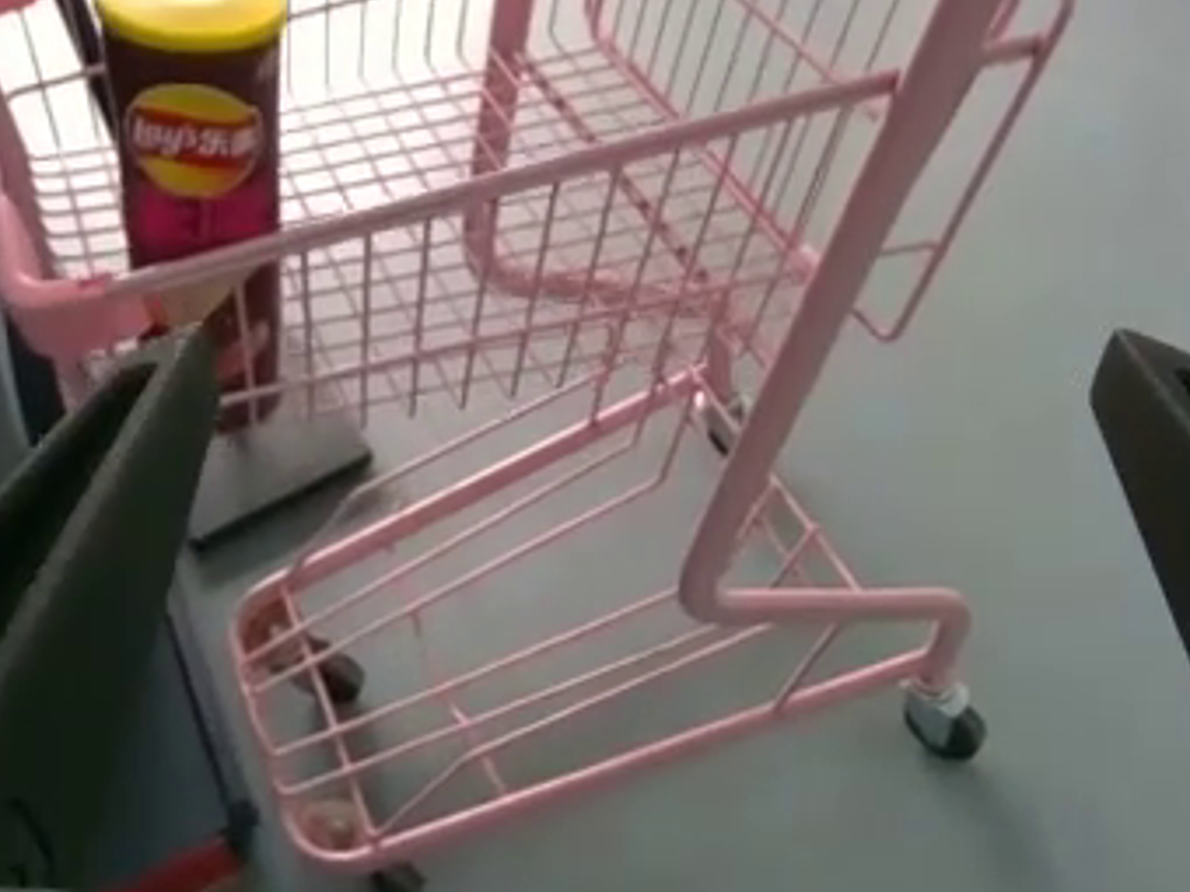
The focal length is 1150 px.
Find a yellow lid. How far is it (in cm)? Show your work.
Location: (173, 1)
Edges: (96, 3), (285, 3)
Size in the image = 285 - 96 = 189 px
Actual size ~ 6.5 cm
Distance = focal length * actual size / size in the image = 1150 * 6.5 / 189 = 39.6 cm
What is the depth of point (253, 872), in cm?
100.3
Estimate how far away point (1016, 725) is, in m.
1.11
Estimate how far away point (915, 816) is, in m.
1.05
